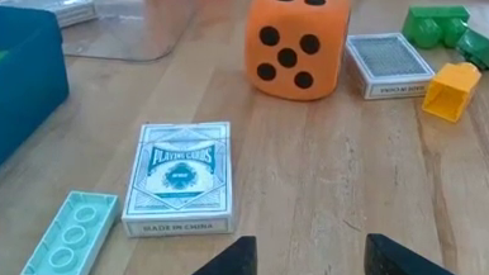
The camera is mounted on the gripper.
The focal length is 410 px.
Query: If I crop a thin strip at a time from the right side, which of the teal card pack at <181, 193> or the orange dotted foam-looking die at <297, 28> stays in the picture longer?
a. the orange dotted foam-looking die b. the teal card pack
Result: b. the teal card pack
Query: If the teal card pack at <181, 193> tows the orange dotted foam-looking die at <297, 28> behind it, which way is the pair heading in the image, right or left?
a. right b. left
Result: b. left
